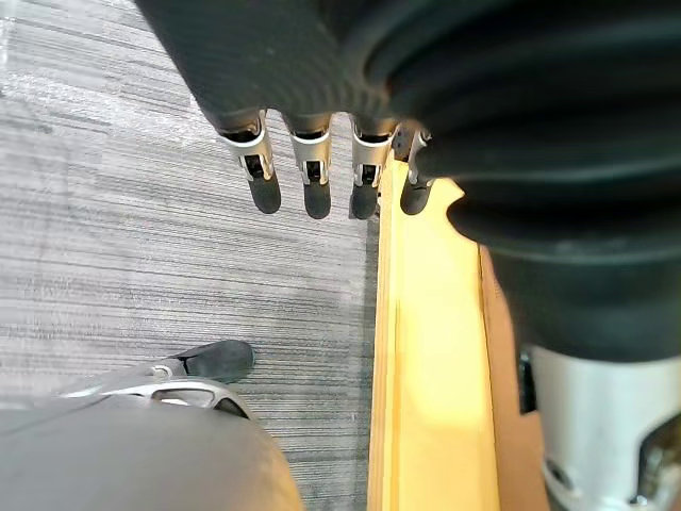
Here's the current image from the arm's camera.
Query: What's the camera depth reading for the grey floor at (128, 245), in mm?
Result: approx. 546 millimetres
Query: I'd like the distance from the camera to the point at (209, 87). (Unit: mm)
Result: approx. 83 millimetres
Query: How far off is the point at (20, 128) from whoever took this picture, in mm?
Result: approx. 537 millimetres
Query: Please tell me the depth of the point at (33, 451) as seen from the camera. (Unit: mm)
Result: approx. 127 millimetres
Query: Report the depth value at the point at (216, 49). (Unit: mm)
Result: approx. 68 millimetres
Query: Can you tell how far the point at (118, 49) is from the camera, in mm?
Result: approx. 622 millimetres
